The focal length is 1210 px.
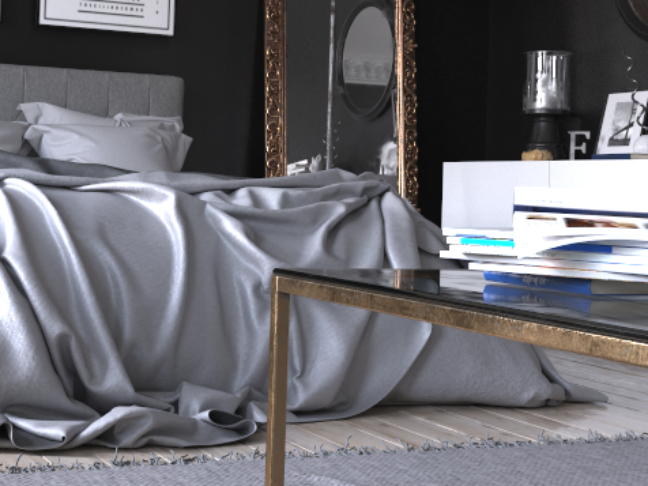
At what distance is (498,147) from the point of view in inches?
295

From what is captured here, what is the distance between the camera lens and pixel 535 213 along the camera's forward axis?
5.41ft

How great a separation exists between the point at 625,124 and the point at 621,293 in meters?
5.00

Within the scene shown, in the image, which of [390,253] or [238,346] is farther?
[390,253]

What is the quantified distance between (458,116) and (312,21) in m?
1.17

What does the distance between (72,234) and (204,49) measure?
326 cm

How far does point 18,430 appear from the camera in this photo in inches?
127

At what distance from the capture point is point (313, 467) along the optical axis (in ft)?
10.0

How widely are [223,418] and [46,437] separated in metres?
0.51

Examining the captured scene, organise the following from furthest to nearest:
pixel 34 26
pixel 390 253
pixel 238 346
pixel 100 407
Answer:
1. pixel 34 26
2. pixel 390 253
3. pixel 238 346
4. pixel 100 407

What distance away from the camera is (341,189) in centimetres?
426

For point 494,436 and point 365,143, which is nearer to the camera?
point 494,436

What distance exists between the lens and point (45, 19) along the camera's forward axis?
6.21 meters

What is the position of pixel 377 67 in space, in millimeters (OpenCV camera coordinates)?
(315, -1035, 7121)

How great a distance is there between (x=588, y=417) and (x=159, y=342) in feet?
4.64

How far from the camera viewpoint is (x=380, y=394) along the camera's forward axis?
387 cm

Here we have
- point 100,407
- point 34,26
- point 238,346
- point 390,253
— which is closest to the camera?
point 100,407

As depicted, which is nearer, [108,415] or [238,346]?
[108,415]

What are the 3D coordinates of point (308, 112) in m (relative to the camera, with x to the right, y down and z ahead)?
(-0.09, -0.75, 6.89)

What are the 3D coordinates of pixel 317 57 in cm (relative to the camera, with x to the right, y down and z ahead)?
(-4, -107, 693)

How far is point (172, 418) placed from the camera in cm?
322

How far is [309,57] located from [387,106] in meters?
0.57

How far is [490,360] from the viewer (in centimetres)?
406
